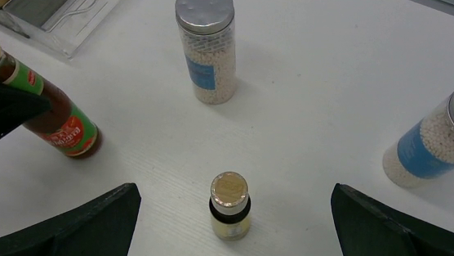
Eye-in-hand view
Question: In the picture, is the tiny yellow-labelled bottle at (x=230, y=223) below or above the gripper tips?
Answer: Below.

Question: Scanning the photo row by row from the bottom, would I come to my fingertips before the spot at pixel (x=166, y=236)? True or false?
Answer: False.

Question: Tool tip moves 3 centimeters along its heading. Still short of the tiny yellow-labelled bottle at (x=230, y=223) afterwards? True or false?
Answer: True.

